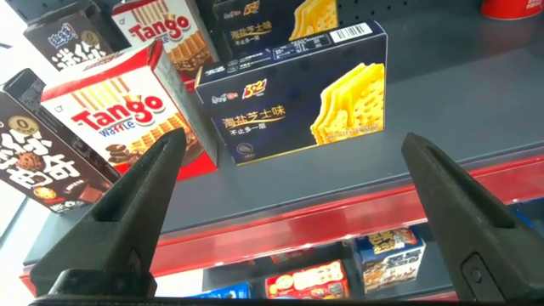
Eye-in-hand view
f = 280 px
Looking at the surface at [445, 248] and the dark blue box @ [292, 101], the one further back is the dark blue box @ [292, 101].
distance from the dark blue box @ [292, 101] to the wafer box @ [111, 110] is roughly 15 cm
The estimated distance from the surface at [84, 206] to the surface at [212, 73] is 23 cm.
